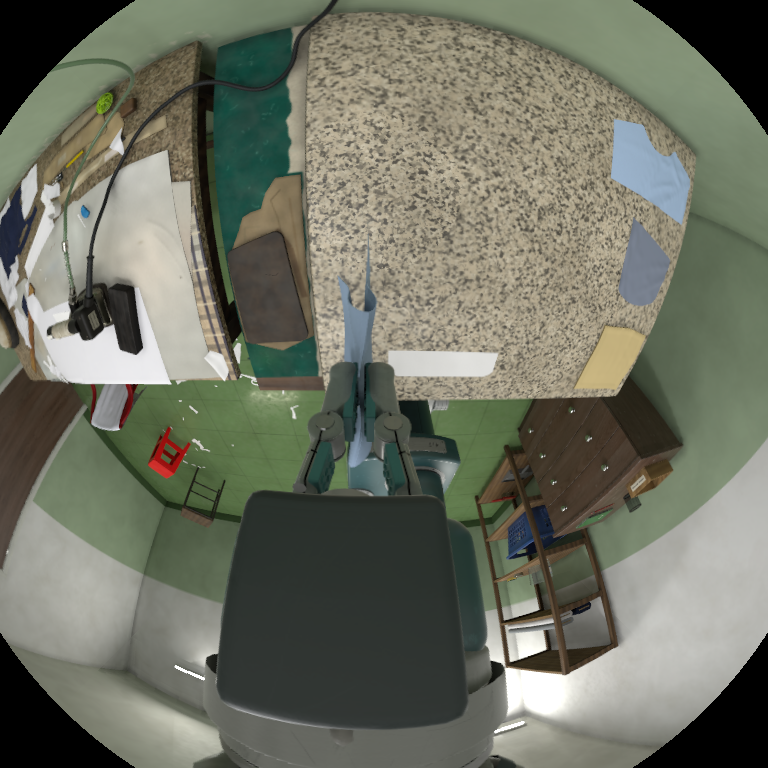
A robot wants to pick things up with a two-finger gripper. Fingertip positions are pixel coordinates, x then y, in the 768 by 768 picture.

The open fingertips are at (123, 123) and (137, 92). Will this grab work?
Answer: No

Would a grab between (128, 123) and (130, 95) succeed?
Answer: No

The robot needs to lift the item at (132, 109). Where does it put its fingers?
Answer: [[119, 116], [142, 99]]

